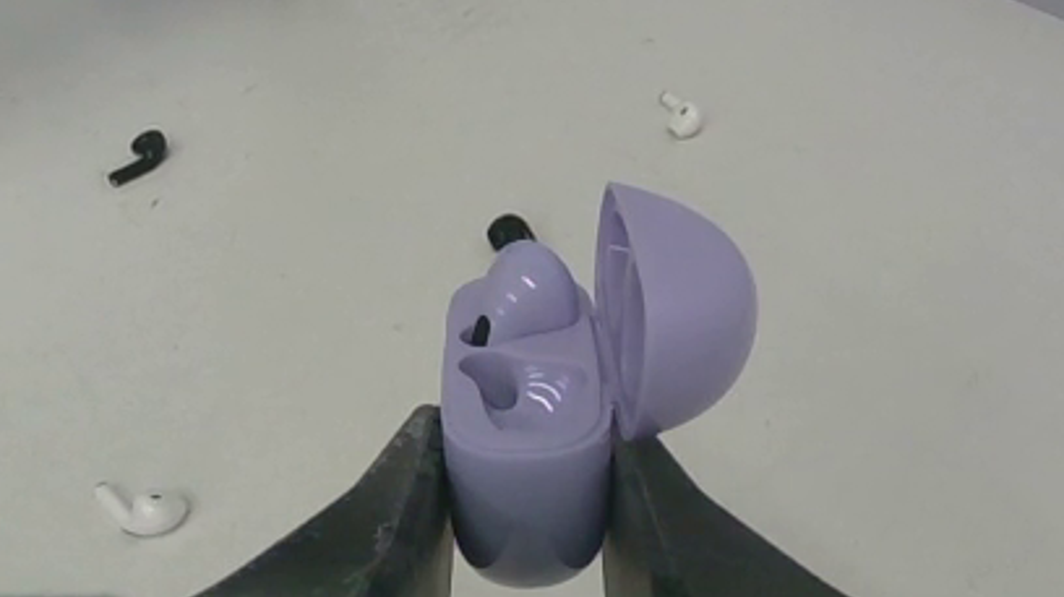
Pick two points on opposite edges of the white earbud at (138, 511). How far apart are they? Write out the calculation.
Physical size ≈ 2.8 cm
Opposite edges: (100, 506), (183, 518)
Apparent size = sqrt((183 - 100)^2 + (518 - 506)^2) = 84 px
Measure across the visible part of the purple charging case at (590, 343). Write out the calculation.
Physical size ≈ 4.7 cm
Opposite edges: (454, 513), (696, 212)
Apparent size = sqrt((696 - 454)^2 + (513 - 212)^2) = 386 px
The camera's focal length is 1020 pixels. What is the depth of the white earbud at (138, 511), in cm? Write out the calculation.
Depth = focal length * physical size / apparent size = 1020 * 2.8 / 84 = 34.0 cm
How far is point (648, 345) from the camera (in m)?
0.112
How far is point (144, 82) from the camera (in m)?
0.503
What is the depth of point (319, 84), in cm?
50.0
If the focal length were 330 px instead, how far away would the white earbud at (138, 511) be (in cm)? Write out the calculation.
Depth = focal length * physical size / apparent size = 330 * 2.8 / 84 = 11.0 cm
